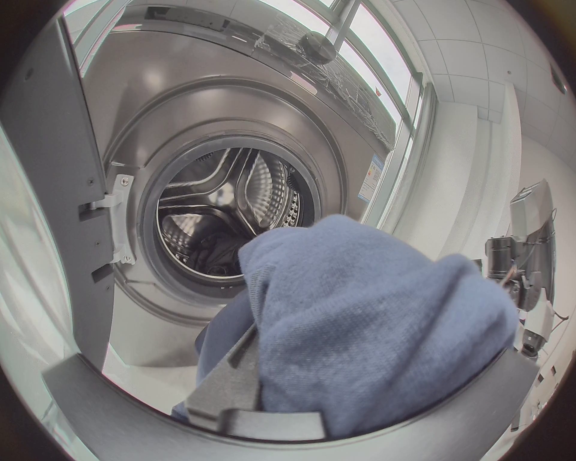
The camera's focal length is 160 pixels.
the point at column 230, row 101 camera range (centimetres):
15.1
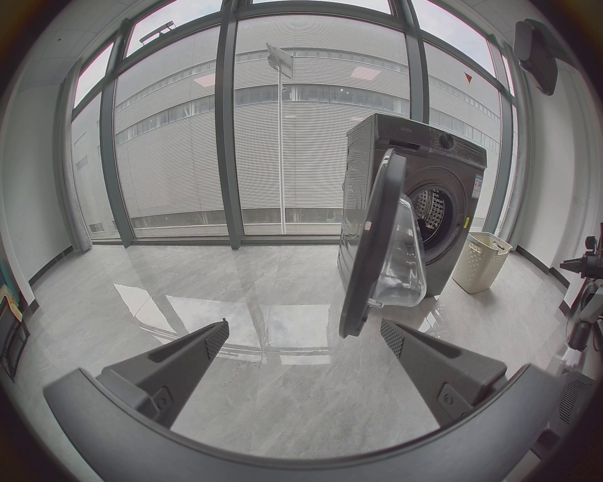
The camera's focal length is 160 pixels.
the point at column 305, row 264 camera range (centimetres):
111.9
